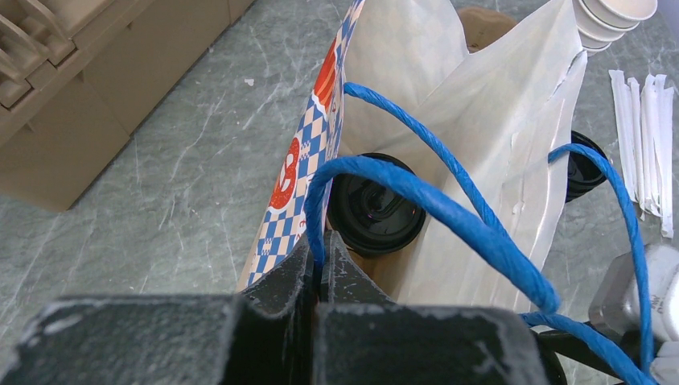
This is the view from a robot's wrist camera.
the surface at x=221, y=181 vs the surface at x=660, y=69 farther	The surface at x=660, y=69
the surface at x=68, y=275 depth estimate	340 mm
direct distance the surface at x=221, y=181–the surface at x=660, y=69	760 mm
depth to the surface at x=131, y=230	364 mm
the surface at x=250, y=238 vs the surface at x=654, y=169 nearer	The surface at x=250, y=238
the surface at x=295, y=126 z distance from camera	440 mm
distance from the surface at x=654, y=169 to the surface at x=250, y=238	590 mm
